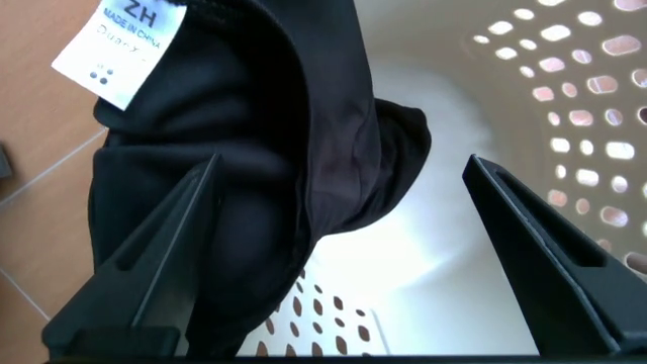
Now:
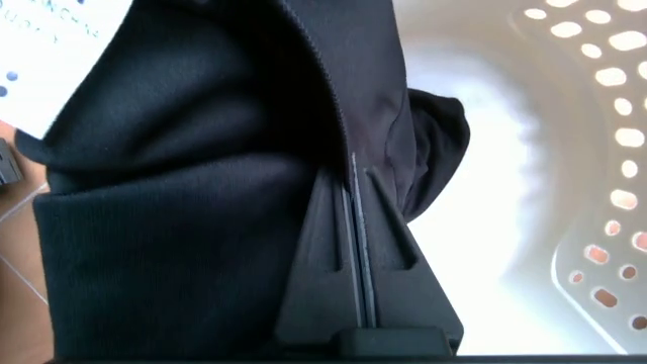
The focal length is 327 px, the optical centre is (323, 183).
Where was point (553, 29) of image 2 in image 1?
[496, 53]
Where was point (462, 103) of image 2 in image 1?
[424, 113]
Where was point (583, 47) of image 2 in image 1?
[521, 69]
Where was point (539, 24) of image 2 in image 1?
[484, 48]
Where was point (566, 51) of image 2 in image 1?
[508, 71]
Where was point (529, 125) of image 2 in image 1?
[480, 135]
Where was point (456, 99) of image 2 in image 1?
[419, 109]
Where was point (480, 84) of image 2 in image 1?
[440, 97]
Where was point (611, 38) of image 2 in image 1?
[540, 63]
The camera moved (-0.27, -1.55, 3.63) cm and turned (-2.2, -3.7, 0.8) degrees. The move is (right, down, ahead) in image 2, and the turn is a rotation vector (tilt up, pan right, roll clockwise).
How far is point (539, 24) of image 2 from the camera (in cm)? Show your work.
In image 1: (484, 48)
Lens distortion: small
Corrected for the turn = (484, 48) rotated by (2.2, 3.7, -0.8) degrees = (512, 25)
Disparity in x = 512 - 539 = -27 px
Pixels from centre = 512 - 323 = 189 px
Depth = (focal length * move right - pixels from centre * move ahead) / disparity = (327 * (-0.27) - 189 * 3.63) / (-27) = (-88.29 - 686.07) / (-27) = -774.36 / (-27) = 28.7 cm
